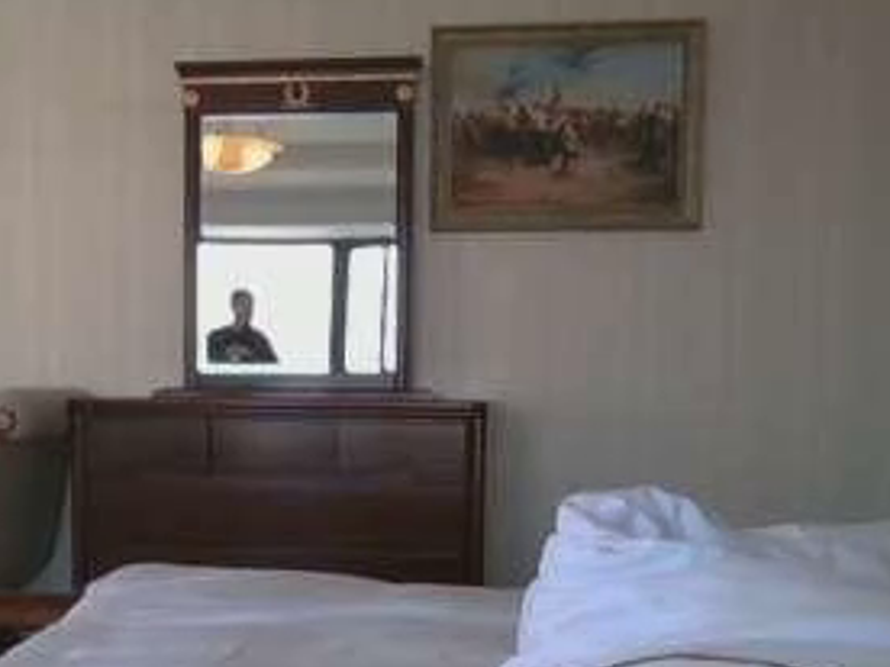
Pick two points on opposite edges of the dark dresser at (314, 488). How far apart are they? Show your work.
True span ≈ 112.9 cm
Edge pixels: (72, 488), (482, 488)
Span in pixels = 482 − 72 = 410 px
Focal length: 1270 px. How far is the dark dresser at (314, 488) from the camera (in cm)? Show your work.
Distance = focal length × true span / span in pixels = 1270 × 112.9 / 410 = 349.7 cm
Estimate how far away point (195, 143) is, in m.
3.81
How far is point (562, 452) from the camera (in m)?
3.83
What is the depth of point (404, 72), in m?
3.72
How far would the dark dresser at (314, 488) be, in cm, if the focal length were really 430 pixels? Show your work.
Distance = focal length × true span / span in pixels = 430 × 112.9 / 410 = 118.4 cm
